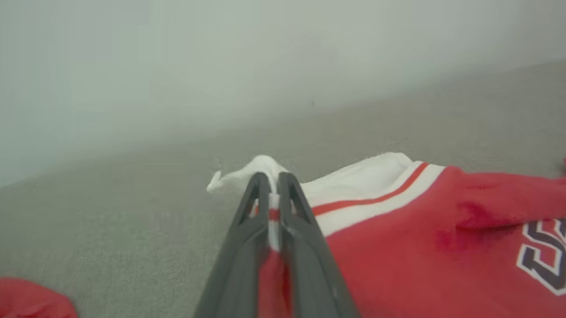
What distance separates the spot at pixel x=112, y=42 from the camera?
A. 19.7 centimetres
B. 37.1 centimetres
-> B
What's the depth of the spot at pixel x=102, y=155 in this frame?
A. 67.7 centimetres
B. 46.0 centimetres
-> B
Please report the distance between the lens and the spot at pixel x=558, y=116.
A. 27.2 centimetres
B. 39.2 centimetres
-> B
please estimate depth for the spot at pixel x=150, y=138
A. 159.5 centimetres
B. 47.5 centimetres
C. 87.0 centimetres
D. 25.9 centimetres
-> B
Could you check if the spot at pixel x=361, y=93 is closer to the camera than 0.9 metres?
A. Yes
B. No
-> A
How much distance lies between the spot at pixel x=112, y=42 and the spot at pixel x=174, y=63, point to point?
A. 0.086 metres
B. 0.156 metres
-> A
